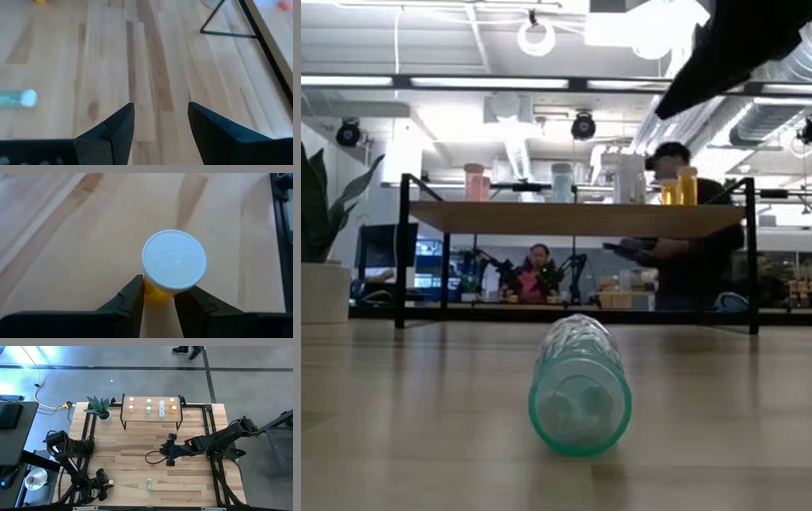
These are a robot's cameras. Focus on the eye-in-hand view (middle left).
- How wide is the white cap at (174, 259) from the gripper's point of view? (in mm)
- Around 29 mm
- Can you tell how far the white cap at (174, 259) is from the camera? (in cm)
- Around 6.6 cm
